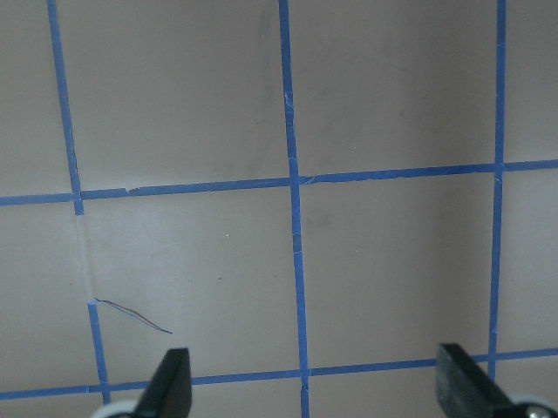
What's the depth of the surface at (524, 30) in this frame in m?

0.444

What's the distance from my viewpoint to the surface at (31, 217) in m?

0.459

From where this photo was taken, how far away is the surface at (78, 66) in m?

0.433

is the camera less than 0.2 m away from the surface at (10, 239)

no

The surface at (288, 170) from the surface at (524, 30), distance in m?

0.302

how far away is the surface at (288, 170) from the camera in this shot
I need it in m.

0.461

